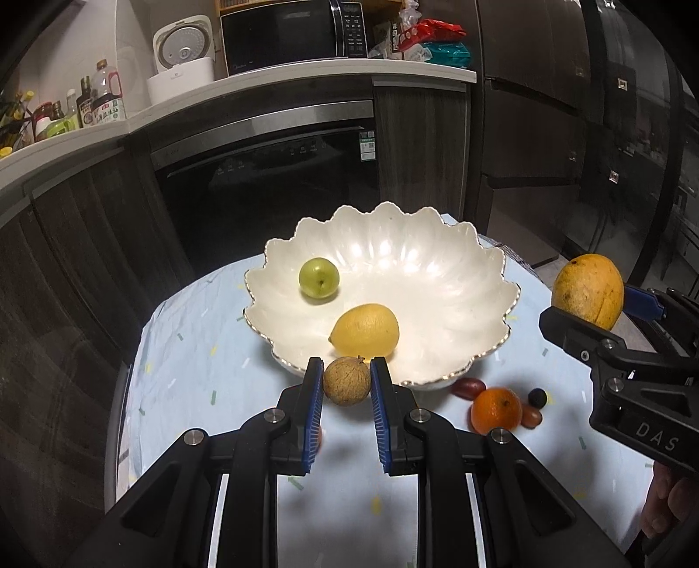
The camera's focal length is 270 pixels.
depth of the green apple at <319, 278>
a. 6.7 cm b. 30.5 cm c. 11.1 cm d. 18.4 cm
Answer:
b
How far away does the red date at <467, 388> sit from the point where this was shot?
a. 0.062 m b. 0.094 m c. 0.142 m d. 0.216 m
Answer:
d
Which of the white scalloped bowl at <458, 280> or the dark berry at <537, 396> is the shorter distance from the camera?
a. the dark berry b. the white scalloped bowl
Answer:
a
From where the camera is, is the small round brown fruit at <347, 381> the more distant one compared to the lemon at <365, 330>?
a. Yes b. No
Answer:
b
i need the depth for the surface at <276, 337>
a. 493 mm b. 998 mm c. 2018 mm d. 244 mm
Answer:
d
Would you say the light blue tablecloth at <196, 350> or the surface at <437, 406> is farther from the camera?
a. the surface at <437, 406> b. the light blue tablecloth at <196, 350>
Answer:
b
